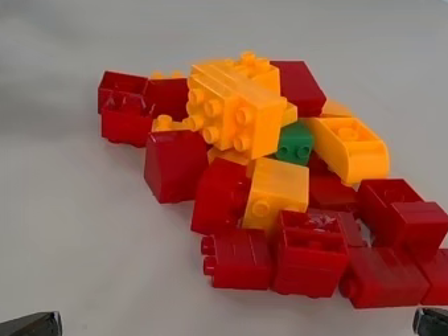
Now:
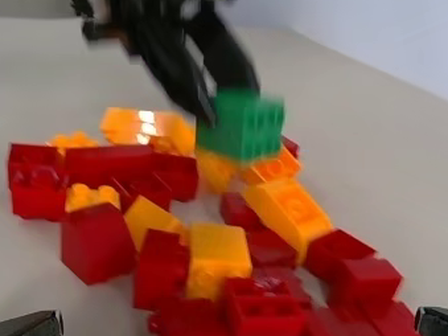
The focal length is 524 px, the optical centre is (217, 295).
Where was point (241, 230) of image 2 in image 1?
[305, 169]
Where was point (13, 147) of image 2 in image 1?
[107, 74]
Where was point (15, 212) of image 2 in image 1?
[103, 135]
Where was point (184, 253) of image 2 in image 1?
[245, 184]
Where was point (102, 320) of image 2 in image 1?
[162, 238]
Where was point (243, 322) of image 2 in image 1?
[288, 251]
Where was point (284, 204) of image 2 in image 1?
[356, 148]
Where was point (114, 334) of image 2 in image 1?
[171, 251]
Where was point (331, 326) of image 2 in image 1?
[377, 268]
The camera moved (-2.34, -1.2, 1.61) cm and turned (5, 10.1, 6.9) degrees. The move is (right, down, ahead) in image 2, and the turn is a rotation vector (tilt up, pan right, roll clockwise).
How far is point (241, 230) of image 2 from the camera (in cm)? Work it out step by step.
In image 1: (305, 169)
Lens distortion: small
Without the rotation = (305, 169) rotated by (-5, -10.1, -6.9) degrees = (199, 214)
Parallax in x = 199 - 241 = -42 px
Pixels from centre = 199 - 217 = -18 px
Depth = (focal length * move right - pixels from centre * move ahead) / parallax = (524 * (-2.34) - (-18) * 1.61) / (-42) = (-1226.16 - (-28.98)) / (-42) = -1197.18 / (-42) = 28.5 cm
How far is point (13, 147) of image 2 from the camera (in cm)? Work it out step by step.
In image 1: (107, 74)
Lens distortion: small
Without the rotation = (107, 74) rotated by (-5, -10.1, -6.9) degrees = (-13, 136)
Parallax in x = -13 - 13 = -26 px
Pixels from centre = -13 - 217 = -230 px
Depth = (focal length * move right - pixels from centre * move ahead) / parallax = (524 * (-2.34) - (-230) * 1.61) / (-26) = (-1226.16 - (-370.3)) / (-26) = -855.86 / (-26) = 32.9 cm
